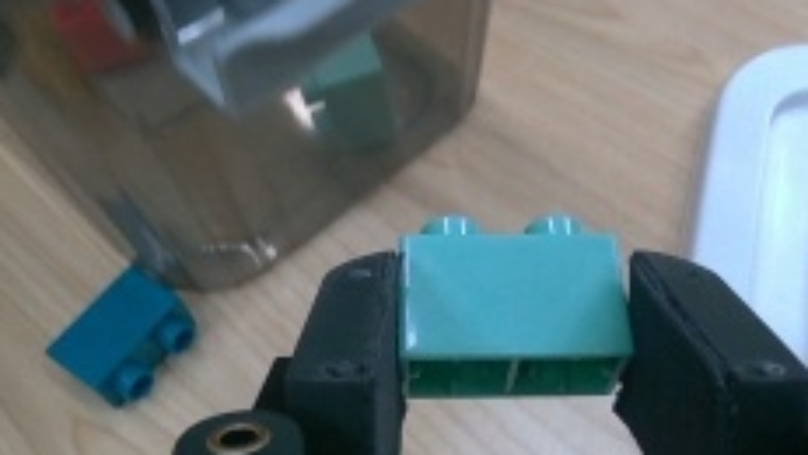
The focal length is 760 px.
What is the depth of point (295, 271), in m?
0.224
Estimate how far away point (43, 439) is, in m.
0.198
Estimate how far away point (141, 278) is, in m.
0.206
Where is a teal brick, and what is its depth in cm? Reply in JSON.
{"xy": [512, 327], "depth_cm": 9.5}
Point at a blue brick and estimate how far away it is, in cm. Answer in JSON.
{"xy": [131, 330], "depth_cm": 19.7}
